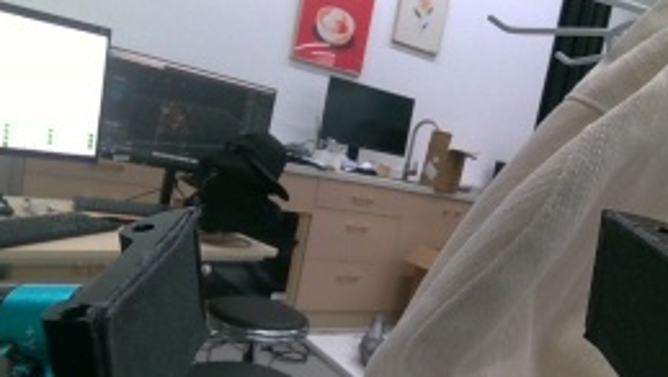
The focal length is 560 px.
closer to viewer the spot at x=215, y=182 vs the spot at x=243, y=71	The spot at x=215, y=182
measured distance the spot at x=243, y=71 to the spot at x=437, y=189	1.27 m
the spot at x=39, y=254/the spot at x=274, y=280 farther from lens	The spot at x=274, y=280
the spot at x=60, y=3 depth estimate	2.57 m
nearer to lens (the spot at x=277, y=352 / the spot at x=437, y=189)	The spot at x=277, y=352
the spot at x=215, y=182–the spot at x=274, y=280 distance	1.36 m
